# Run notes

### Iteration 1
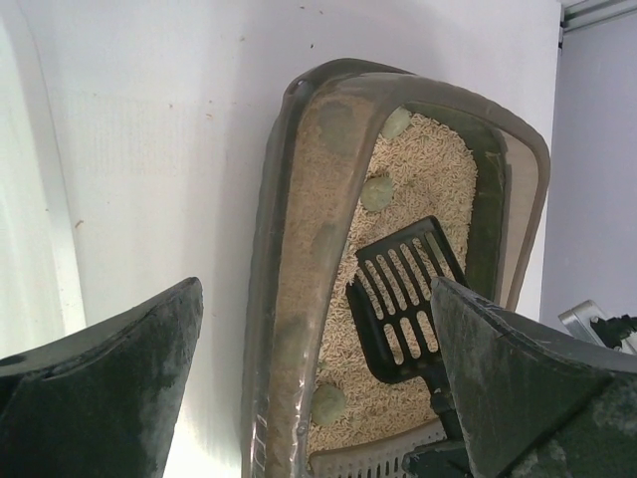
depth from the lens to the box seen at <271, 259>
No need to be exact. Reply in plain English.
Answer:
It's about 24 cm away.
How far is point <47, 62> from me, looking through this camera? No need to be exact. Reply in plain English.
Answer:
Roughly 22 cm.
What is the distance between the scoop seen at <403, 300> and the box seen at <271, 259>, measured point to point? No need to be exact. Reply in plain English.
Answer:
I get 13 cm.

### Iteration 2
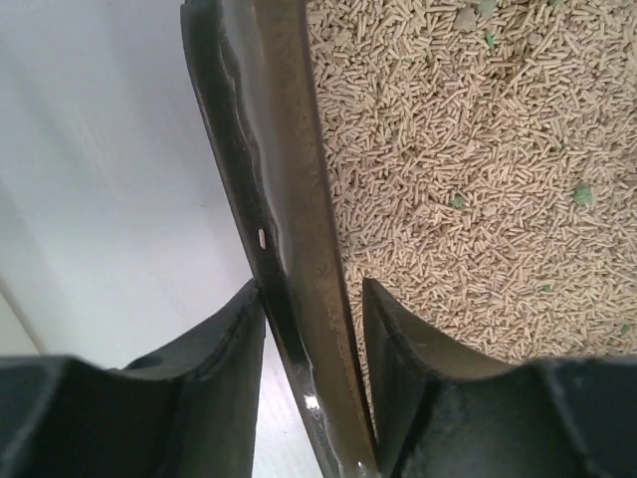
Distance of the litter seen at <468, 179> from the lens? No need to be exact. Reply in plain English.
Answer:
It's about 17 cm away.
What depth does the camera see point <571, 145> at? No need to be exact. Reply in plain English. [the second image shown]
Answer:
I'd estimate 17 cm.
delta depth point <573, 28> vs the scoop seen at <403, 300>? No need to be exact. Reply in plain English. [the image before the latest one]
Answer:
Estimated 26 cm.
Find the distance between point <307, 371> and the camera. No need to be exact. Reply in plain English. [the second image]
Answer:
I'd estimate 13 cm.
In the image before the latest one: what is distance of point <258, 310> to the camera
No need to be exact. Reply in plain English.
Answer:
25 cm.
